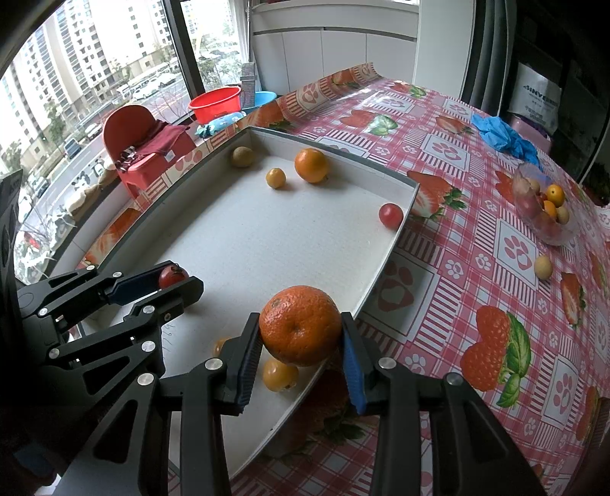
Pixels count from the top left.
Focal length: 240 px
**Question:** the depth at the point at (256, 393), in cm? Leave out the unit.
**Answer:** 14.0

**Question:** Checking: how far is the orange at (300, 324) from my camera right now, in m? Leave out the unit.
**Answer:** 0.098

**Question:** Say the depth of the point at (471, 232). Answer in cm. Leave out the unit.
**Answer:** 19.3

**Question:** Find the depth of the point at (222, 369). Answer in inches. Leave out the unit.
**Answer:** 3.0

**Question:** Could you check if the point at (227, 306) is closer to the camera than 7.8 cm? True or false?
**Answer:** false

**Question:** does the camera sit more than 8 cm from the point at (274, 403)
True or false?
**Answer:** true

